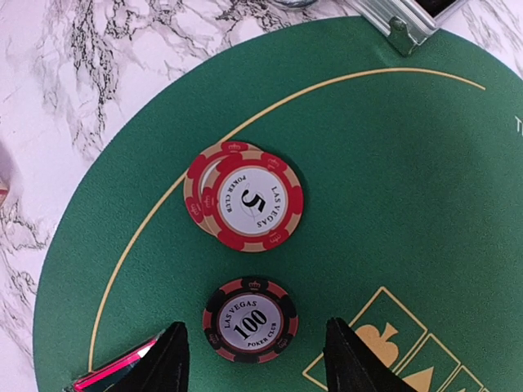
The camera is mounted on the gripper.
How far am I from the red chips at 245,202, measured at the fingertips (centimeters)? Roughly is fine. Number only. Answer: 5
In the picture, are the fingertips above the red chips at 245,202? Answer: no
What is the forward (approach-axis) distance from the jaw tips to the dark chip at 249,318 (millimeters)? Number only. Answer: 14
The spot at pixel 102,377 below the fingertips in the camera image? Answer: yes
